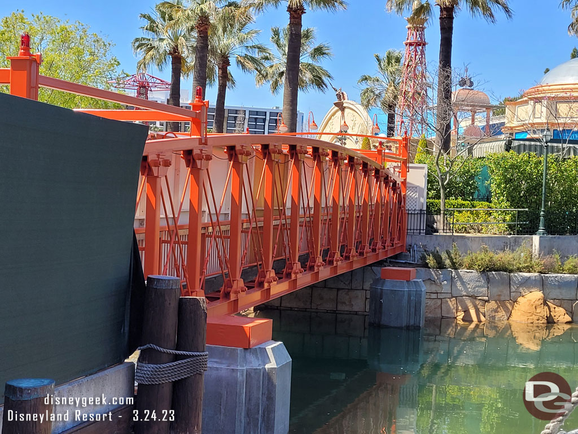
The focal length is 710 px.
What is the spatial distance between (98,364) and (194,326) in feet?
2.70

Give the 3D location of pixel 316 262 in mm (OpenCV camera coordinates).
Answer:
(544, 885, 13852)

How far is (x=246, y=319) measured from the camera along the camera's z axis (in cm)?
876

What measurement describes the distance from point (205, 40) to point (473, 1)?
11.4 meters

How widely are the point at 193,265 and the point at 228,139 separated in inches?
68.8

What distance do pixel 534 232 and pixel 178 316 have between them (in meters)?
21.8

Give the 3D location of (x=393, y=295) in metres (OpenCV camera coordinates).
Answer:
(3.04, 2.29, 20.67)

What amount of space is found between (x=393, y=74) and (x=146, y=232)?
42580 millimetres

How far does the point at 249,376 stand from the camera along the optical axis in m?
8.34

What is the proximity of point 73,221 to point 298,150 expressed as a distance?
7334mm

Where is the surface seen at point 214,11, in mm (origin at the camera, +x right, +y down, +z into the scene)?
(-3153, -8741, 30203)

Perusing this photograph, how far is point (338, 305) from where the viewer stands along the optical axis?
22.9 metres

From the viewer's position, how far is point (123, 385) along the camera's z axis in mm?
5906

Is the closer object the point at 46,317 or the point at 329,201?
the point at 46,317

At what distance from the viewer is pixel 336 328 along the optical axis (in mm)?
21141

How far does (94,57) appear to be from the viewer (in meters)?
30.3

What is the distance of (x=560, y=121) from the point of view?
43812 mm

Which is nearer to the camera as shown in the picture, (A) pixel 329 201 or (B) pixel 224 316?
(B) pixel 224 316

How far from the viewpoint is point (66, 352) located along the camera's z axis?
17.5ft

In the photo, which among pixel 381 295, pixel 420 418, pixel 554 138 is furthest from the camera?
pixel 554 138

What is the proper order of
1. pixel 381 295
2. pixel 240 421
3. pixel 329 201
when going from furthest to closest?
pixel 381 295 > pixel 329 201 > pixel 240 421

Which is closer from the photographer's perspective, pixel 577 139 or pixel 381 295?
pixel 381 295

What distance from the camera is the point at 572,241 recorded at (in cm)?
2367
